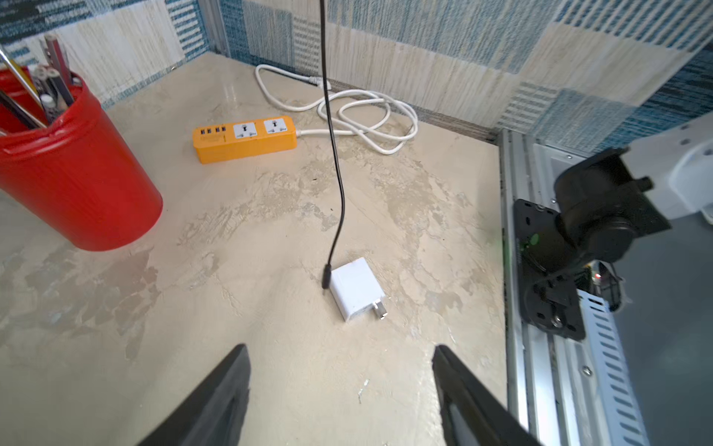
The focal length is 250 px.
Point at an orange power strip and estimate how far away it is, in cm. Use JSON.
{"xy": [247, 138], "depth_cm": 40.3}
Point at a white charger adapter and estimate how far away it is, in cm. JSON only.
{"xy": [357, 289], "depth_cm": 28.0}
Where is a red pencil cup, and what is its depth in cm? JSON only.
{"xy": [70, 174], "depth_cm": 22.9}
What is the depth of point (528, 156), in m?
0.503
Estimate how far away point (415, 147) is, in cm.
48.3
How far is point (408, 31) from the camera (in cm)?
49.9
